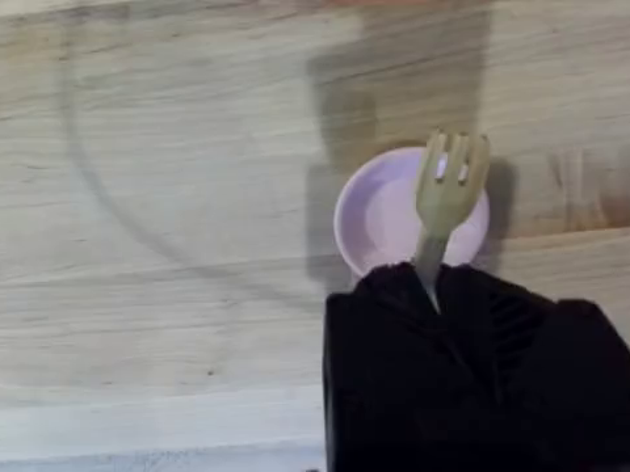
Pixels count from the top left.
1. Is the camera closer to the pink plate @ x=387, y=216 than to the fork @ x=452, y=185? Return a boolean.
False
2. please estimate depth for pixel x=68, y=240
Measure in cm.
From the lens, pixel x=68, y=240 is about 26.8 cm away.
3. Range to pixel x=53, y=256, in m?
The range from the camera to pixel x=53, y=256 is 0.273 m.
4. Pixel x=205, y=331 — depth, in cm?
The depth of pixel x=205, y=331 is 29.0 cm.
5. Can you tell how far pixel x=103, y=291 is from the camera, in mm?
Pixel x=103, y=291 has a depth from the camera of 281 mm.
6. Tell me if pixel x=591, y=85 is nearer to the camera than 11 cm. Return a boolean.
False
